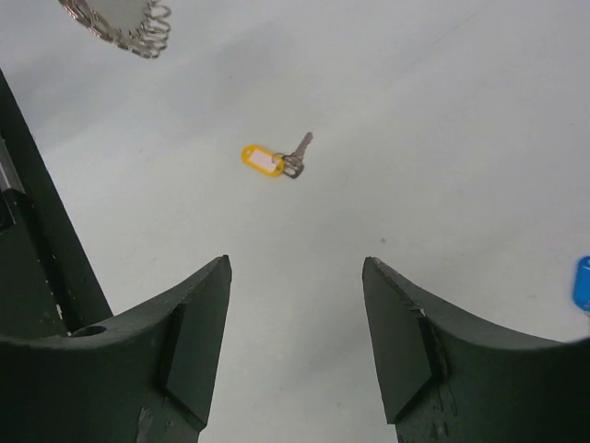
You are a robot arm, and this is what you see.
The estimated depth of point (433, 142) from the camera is 0.352 meters.
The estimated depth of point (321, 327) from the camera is 0.313 meters.
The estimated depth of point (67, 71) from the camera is 0.414 meters.
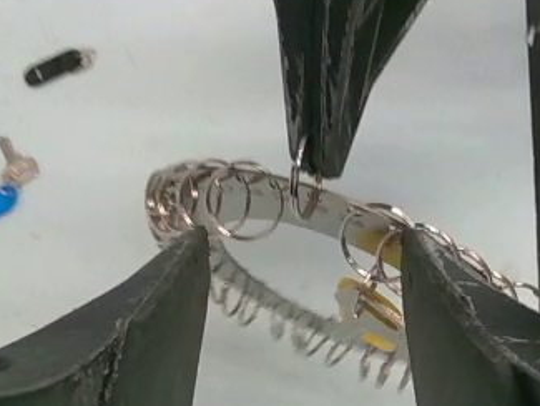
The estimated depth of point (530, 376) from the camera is 0.068 meters.
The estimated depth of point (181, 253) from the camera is 0.128 meters.
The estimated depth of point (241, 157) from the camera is 0.448 meters.
